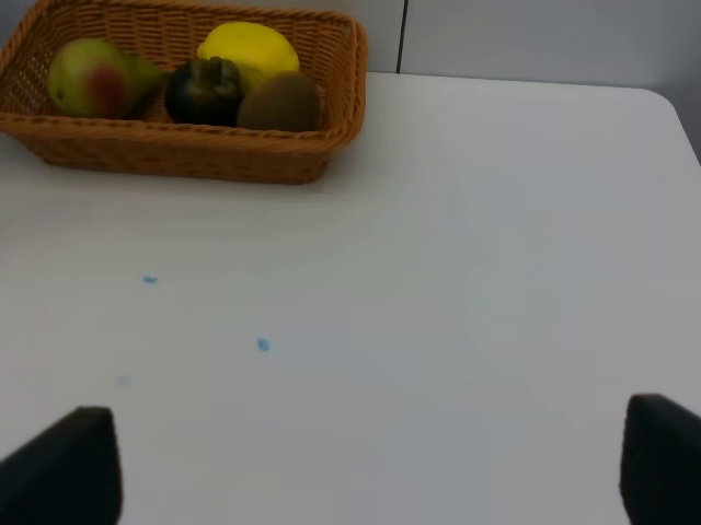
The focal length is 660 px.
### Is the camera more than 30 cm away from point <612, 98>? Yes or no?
Yes

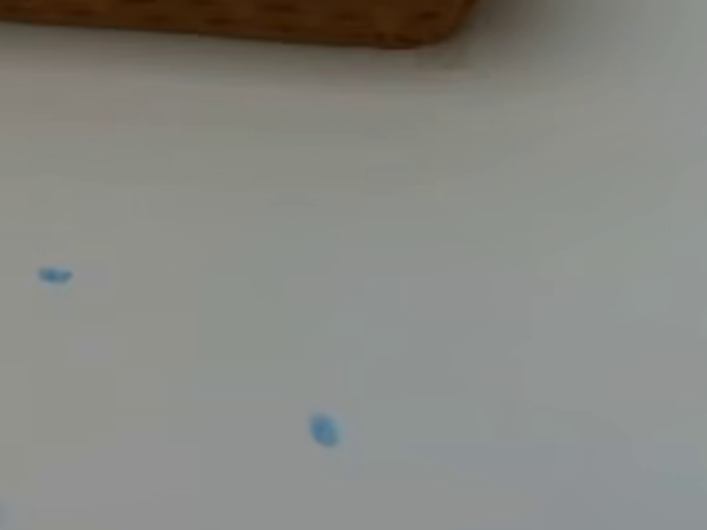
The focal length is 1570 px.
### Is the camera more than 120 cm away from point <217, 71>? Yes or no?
No

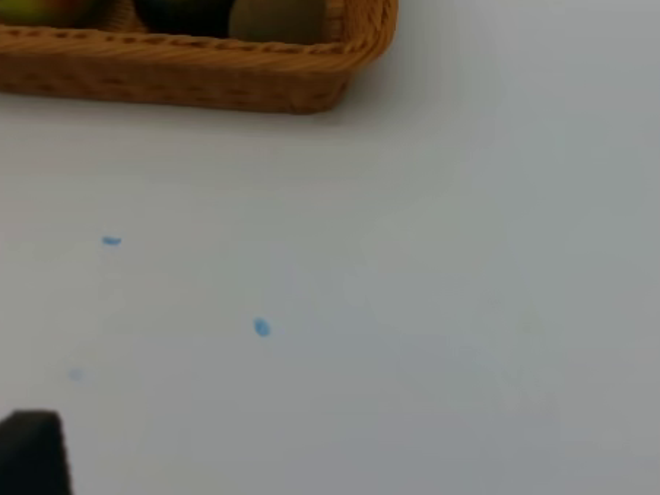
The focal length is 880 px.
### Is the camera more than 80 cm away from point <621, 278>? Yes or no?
No

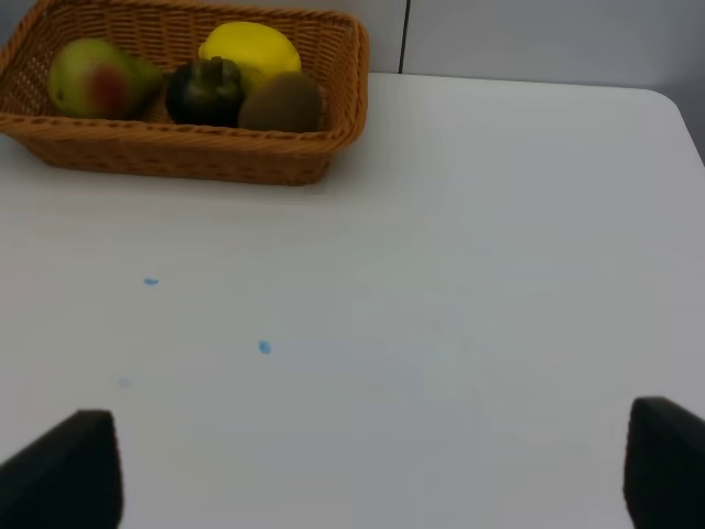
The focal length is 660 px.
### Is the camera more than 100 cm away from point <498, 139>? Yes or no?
No

